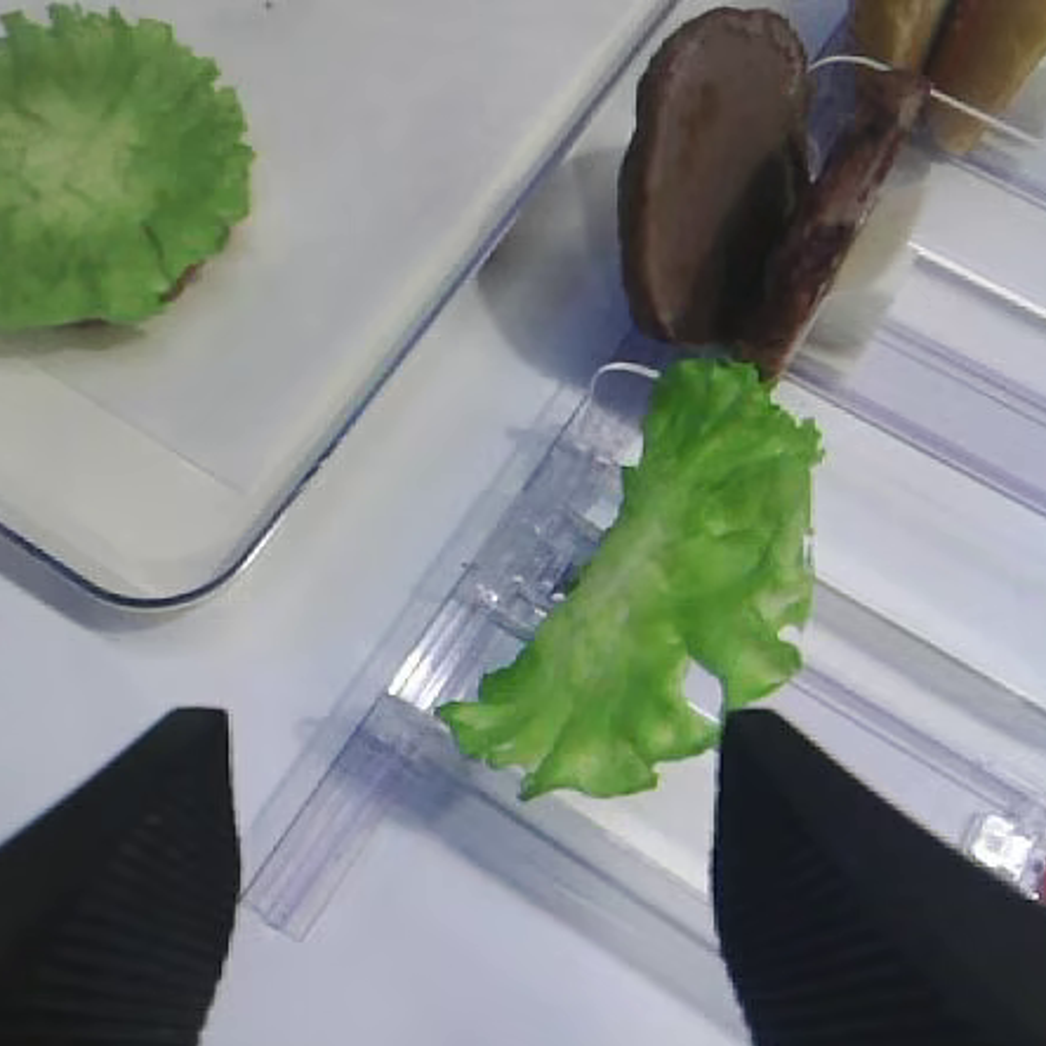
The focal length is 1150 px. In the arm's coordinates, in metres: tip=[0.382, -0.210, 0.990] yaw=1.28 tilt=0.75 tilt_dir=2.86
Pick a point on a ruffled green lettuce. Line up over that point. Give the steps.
Ruffled green lettuce: pixel (62, 166)
Spot straight below the gripper: (481, 894)
Gap right in the picture ≈ -0.129 m
Gap up in the picture ≈ 0.212 m
Picture right, in the arm's axes = (cos(yaw), sin(yaw)) = (cos(1.28), sin(1.28)) = (0.287, 0.958)
Picture up, in the arm's axes = (-sin(yaw), cos(yaw)) = (-0.958, 0.287)
Move = gap right × picture right + gap up × picture up = -0.129 × (0.287, 0.958) + 0.212 × (-0.958, 0.287) = (-0.240, -0.063) m
Goal = tip + move = (0.382, -0.210) + (-0.240, -0.063) = (0.142, -0.273) m
Length of the move = √((-0.240)² + (-0.063)²) = 0.248 m
Already lined up (within 0.02 m)? 0.248 ≥ 0.02, so no
